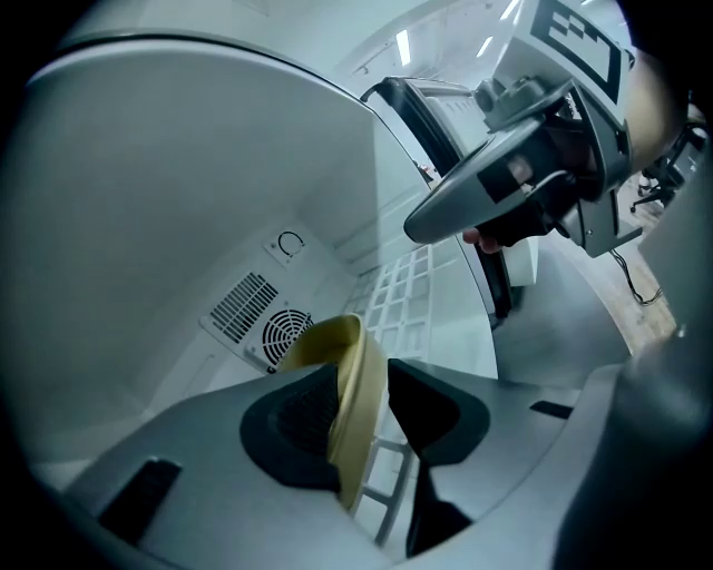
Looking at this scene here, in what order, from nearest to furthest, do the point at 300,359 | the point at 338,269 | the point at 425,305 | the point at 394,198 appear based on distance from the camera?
the point at 300,359 < the point at 425,305 < the point at 394,198 < the point at 338,269

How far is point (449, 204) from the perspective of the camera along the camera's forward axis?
8.4cm

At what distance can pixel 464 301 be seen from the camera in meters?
0.293

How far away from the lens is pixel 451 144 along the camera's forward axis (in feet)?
0.526

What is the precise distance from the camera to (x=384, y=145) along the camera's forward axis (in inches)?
6.92

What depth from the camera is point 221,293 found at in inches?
6.64

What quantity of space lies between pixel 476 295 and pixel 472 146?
9.97 inches

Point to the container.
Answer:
[331, 341]

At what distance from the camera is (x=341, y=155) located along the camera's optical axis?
18.9cm

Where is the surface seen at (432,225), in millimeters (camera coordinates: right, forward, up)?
(48, 101, 37)

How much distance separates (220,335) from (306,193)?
235mm

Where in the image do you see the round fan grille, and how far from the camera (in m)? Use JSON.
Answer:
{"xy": [286, 332], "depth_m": 0.203}

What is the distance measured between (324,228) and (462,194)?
244mm

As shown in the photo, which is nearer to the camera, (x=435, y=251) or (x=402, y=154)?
(x=402, y=154)

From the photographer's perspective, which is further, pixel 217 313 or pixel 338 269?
pixel 338 269

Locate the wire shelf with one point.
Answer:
[414, 292]

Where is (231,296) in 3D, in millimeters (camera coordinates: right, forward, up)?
(-156, 176, -17)

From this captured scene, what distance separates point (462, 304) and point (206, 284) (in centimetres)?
40.9

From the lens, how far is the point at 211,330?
14.8 centimetres

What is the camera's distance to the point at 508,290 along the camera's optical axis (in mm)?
266
